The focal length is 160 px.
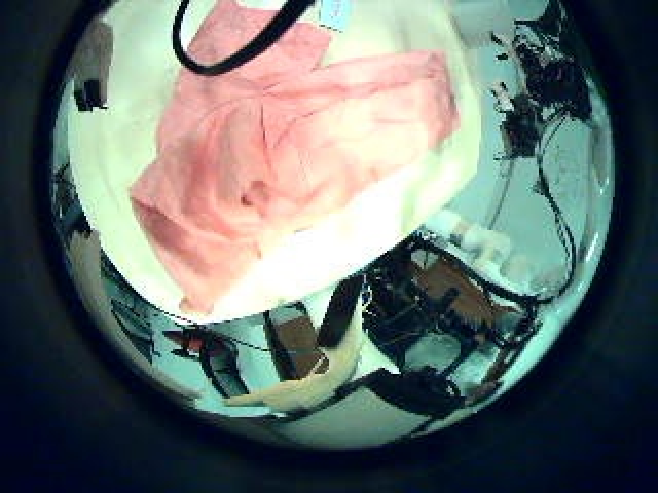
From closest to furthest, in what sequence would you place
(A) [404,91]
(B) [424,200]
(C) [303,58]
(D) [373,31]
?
(C) [303,58]
(D) [373,31]
(A) [404,91]
(B) [424,200]

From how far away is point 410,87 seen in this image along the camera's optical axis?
0.249 m

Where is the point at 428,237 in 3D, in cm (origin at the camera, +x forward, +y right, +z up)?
(50.3, 37.2, -27.1)

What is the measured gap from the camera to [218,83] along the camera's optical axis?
0.132m

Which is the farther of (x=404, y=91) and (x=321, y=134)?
(x=404, y=91)

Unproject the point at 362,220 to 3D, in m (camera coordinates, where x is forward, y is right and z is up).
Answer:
(0.288, 0.061, -0.105)

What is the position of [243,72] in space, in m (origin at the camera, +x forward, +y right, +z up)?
(0.142, -0.098, 0.105)

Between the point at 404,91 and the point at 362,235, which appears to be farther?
the point at 362,235

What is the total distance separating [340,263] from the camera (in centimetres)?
29.9

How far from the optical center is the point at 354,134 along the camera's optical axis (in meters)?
0.208

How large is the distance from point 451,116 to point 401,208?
0.906 feet

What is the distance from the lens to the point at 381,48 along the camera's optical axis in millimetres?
207

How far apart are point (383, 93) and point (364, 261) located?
0.364m

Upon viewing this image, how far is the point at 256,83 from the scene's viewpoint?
0.151 m

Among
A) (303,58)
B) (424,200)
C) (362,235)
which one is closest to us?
(303,58)

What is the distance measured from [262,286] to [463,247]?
1.796 feet

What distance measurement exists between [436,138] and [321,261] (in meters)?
0.374

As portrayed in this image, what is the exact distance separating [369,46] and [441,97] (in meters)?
0.225

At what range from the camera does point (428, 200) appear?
0.388m

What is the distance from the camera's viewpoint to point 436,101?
295mm

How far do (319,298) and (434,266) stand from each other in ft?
5.092

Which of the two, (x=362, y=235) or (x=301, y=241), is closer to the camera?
(x=301, y=241)

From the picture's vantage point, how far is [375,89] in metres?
0.202
